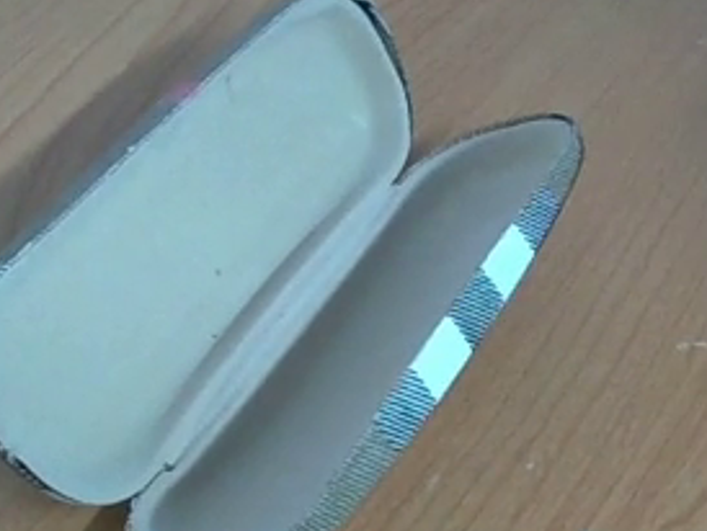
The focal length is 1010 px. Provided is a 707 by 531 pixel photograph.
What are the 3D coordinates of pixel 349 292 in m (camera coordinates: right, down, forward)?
(-0.001, 0.008, 0.269)

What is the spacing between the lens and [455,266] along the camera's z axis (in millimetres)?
242

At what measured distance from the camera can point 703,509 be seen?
263 mm

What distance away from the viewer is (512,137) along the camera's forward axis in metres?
0.287

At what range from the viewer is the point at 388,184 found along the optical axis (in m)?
0.299

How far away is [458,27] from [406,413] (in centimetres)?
18.7

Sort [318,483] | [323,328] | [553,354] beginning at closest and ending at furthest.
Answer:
[318,483]
[323,328]
[553,354]

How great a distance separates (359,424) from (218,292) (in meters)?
0.076

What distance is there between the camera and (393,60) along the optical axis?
0.304 metres

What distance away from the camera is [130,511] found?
238 millimetres

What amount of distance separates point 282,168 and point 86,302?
77mm

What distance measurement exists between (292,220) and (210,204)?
28mm

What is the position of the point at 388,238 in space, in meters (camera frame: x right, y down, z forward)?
(0.010, -0.007, 0.283)

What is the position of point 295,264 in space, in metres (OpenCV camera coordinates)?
(-0.015, 0.000, 0.278)

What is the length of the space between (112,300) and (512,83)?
16.8 cm

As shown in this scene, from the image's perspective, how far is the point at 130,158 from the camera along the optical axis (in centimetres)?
23.8

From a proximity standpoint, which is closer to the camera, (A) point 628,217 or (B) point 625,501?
(B) point 625,501

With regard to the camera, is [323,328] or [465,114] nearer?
[323,328]

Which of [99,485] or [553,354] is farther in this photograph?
[553,354]

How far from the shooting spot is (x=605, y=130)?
0.342m

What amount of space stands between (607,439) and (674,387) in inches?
1.15

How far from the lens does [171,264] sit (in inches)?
10.07

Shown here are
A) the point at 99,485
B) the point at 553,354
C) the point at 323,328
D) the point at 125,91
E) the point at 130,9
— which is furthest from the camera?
the point at 130,9
